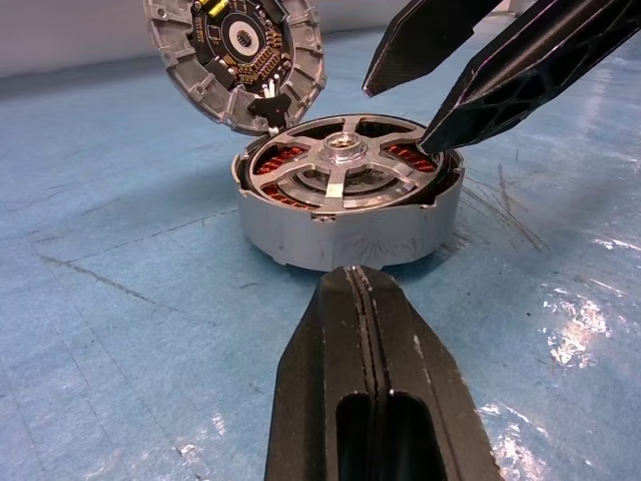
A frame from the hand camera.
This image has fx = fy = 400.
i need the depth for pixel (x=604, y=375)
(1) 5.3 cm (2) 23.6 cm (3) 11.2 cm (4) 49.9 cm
(3) 11.2 cm

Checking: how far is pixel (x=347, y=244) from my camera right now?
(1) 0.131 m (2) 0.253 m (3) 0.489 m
(1) 0.131 m

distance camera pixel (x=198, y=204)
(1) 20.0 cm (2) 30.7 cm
(1) 20.0 cm

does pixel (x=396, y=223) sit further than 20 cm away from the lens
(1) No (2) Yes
(1) No

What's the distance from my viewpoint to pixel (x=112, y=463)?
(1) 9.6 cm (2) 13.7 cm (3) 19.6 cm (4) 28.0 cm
(1) 9.6 cm

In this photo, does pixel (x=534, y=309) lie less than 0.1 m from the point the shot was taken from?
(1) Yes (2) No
(2) No

